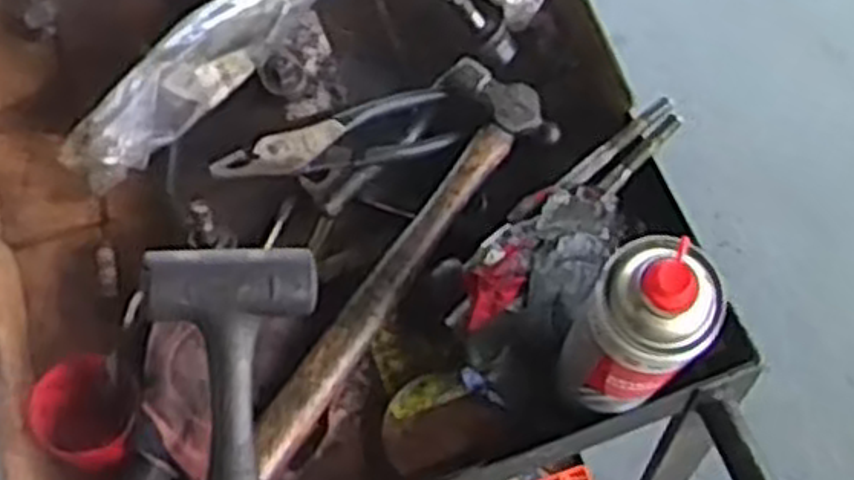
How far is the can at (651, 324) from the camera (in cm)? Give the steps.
Endpoints: (688, 238), (588, 410)
Real size ~ 11.2 cm
Size in the image = sqrt((688 - 588)**2 + (410 - 238)**2) = 199 px
Focal length ~ 1050 px
Depth = focal length * real size / size in the image = 1050 * 11.2 / 199 = 59.1 cm
